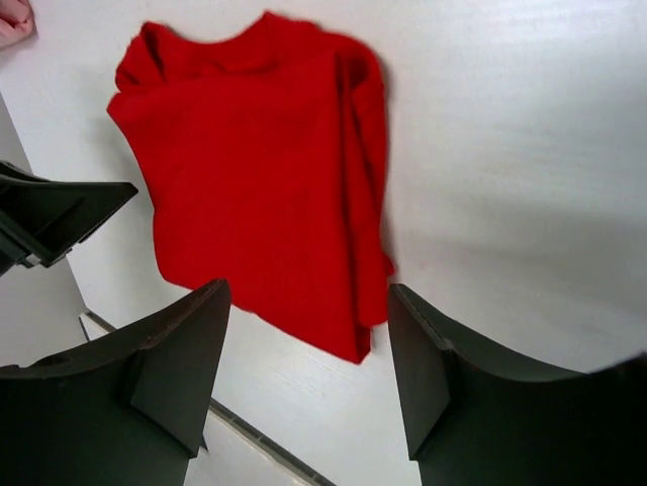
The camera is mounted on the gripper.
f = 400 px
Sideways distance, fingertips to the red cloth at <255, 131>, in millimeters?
Left by 40 mm.
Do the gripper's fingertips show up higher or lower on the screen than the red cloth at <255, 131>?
Lower.
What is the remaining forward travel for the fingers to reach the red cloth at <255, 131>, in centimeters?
14.6 cm.
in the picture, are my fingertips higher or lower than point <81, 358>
Higher.
